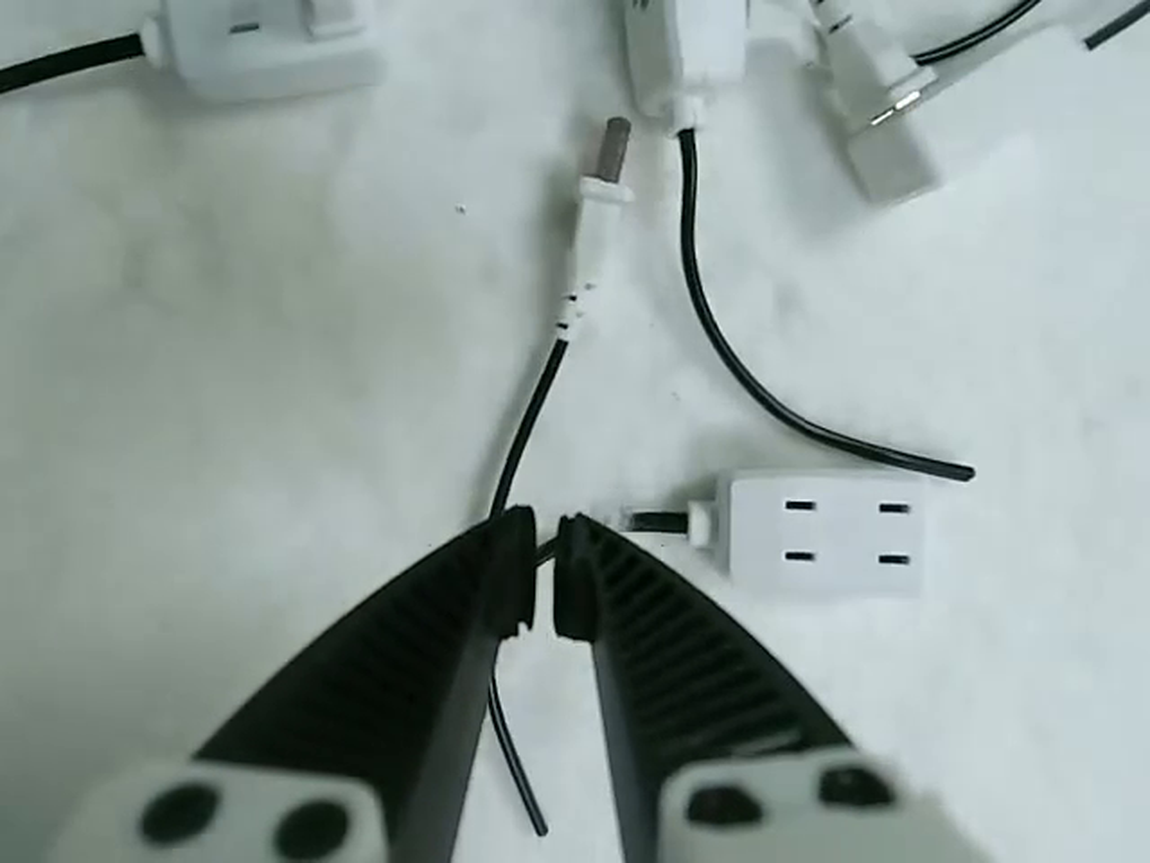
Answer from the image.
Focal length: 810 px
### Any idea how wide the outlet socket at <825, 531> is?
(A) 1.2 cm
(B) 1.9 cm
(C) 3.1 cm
C

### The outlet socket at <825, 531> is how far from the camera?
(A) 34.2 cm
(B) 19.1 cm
B

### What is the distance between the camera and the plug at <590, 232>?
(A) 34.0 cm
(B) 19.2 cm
B

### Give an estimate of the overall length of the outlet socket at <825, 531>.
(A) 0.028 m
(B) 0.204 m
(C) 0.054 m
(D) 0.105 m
C

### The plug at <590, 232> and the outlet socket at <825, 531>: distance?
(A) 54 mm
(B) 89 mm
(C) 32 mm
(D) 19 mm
B

